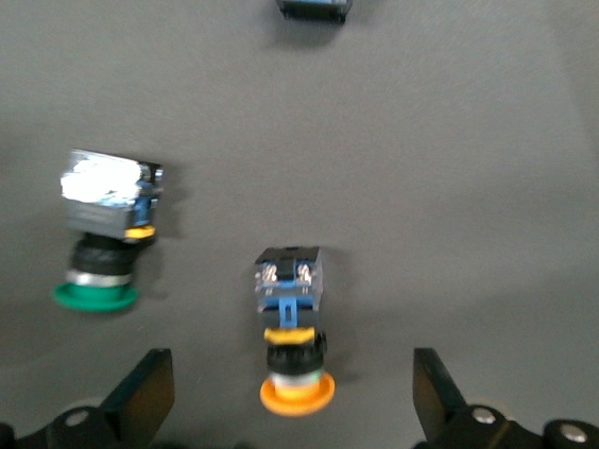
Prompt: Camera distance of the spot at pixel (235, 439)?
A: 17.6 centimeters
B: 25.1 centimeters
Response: B: 25.1 centimeters

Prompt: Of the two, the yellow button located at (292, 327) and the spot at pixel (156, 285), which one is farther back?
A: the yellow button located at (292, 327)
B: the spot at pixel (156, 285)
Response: B: the spot at pixel (156, 285)

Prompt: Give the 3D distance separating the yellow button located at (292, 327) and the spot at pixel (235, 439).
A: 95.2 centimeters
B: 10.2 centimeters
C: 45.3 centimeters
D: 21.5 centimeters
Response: B: 10.2 centimeters

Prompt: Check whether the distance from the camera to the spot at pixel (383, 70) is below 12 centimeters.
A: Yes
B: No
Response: B: No

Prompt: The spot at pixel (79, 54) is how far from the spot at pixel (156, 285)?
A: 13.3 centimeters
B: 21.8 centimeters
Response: A: 13.3 centimeters

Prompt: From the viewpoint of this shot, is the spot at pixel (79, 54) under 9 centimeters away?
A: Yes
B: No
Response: B: No

